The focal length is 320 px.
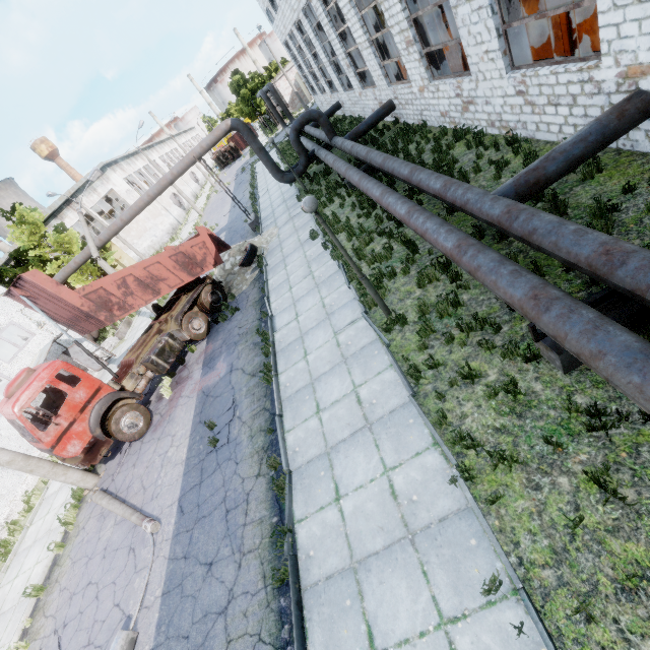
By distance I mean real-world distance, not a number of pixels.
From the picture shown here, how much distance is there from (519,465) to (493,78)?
10306 mm

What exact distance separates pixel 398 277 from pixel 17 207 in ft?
87.4

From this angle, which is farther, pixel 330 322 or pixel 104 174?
pixel 104 174

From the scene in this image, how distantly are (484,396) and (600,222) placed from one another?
151 inches

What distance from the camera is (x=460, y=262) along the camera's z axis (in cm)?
610

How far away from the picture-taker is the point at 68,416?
9.88 m

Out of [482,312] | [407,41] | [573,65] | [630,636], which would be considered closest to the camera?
[630,636]

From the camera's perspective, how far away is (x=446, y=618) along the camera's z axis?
12.9 feet

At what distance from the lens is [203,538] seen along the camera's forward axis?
6961mm

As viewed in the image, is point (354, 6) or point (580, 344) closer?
point (580, 344)

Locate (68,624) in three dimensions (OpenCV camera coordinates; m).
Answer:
(-6.08, 7.10, 7.71)

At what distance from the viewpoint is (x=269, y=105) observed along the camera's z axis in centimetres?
3425

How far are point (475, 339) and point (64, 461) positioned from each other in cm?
1295

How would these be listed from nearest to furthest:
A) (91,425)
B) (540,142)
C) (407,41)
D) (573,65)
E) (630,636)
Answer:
(630,636)
(573,65)
(540,142)
(91,425)
(407,41)

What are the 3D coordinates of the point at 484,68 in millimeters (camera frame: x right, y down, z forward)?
(4553, -7299, 9250)

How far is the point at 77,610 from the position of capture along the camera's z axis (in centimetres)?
782

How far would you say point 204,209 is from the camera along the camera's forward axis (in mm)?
41594

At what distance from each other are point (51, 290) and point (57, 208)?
120 ft

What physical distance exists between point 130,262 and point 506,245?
4497 cm

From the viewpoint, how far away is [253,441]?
316 inches

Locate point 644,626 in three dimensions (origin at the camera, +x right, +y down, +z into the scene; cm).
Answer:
(305, 287, 310)

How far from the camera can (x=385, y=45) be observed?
15594 millimetres

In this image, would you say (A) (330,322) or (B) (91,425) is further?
(B) (91,425)
